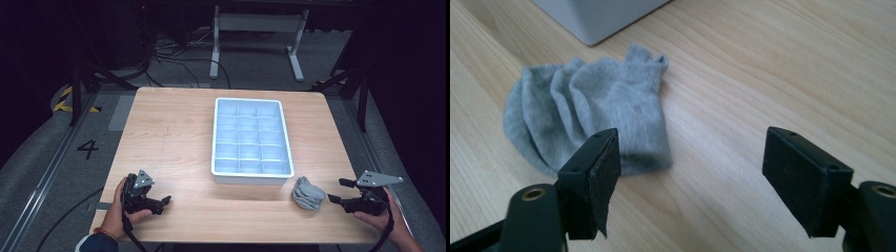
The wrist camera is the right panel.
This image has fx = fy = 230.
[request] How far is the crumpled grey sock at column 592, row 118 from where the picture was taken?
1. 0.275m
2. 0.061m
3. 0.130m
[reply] 3
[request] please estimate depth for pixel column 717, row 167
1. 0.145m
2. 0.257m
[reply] 1
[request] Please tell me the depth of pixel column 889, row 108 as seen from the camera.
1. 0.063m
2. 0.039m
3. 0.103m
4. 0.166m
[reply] 4
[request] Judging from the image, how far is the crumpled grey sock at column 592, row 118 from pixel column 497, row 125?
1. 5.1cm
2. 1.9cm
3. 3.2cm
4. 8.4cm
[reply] 4
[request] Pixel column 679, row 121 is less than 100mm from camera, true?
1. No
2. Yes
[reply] 1
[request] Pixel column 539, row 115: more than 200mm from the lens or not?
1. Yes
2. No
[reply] 2
